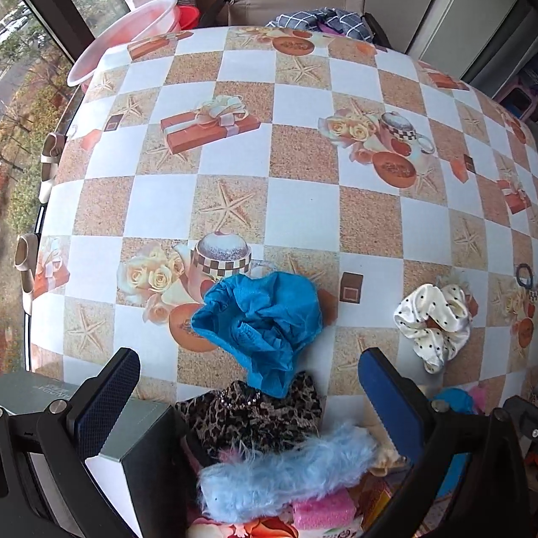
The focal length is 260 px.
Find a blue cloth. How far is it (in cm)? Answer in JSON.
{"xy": [262, 320], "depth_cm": 17.3}
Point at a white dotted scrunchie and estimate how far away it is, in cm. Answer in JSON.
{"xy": [444, 305], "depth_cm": 16.4}
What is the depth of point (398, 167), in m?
0.220
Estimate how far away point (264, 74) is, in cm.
23.4
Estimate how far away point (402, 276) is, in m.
0.211
